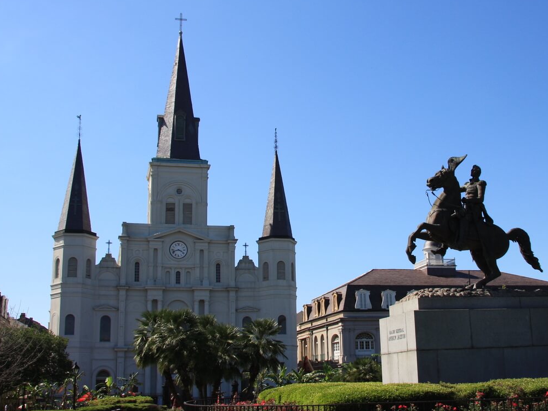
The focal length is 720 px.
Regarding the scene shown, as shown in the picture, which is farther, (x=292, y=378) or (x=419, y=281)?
(x=419, y=281)

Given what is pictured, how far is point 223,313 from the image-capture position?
6762 cm

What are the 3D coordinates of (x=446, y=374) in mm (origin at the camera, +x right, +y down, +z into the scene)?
(3480, 3415, 14341)

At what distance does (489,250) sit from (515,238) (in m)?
0.91

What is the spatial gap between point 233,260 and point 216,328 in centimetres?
2746

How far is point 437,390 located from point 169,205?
60.2m

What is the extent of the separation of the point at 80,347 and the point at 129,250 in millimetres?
9881

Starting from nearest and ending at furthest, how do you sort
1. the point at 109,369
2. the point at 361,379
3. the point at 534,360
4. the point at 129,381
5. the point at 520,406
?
the point at 520,406 < the point at 534,360 < the point at 361,379 < the point at 129,381 < the point at 109,369

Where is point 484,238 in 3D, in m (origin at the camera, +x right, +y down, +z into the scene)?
(4.72, 0.75, 15.81)

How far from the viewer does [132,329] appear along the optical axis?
215 feet

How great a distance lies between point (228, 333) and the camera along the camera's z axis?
41647mm

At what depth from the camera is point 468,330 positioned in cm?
1459

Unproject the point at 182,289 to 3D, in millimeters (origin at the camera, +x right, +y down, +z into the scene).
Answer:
(-8469, 7836, 67538)

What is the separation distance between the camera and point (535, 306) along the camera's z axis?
50.1 ft

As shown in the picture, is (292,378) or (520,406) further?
(292,378)

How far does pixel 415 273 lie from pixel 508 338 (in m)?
64.4

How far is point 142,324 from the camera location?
4438 cm

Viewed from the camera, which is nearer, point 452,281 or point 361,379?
point 361,379

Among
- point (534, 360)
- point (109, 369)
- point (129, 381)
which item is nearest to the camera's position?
point (534, 360)

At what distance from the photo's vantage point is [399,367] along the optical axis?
15392 millimetres

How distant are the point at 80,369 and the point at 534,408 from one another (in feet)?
185

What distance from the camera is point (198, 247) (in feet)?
226

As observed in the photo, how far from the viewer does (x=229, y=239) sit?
69737 mm
